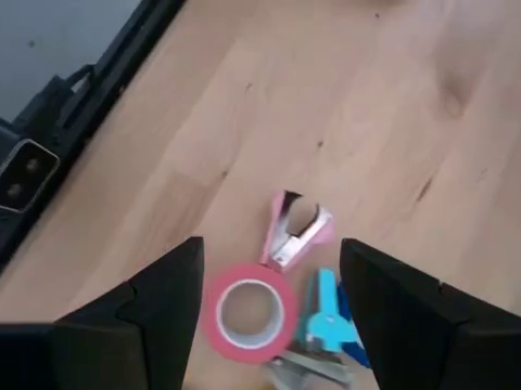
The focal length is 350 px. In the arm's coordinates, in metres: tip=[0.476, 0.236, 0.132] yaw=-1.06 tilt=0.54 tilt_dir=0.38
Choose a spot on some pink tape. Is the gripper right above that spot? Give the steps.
Pink tape: pixel (249, 310)
Going straight down, the gripper lands at: (242, 257)
Gap right in the image ≈ 0.005 m
Gap up in the image ≈ -0.036 m
Image right, in the arm's axes = (cos(yaw), sin(yaw)) = (cos(-1.06), sin(-1.06)) = (0.489, -0.872)
Image up, in the arm's axes = (-sin(yaw), cos(yaw)) = (0.872, 0.489)
Move = gap right * image right + gap up * image up = 0.005 * (0.489, -0.872) + (-0.036) * (0.872, 0.489) = (-0.029, -0.022) m
New position = tip + move = (0.476, 0.236) + (-0.029, -0.022) = (0.447, 0.214) m
Length of the move = sqrt((-0.029)^2 + (-0.022)^2) = 0.036 m
Lined up (within 0.02 m)? 0.036 >= 0.02, so no
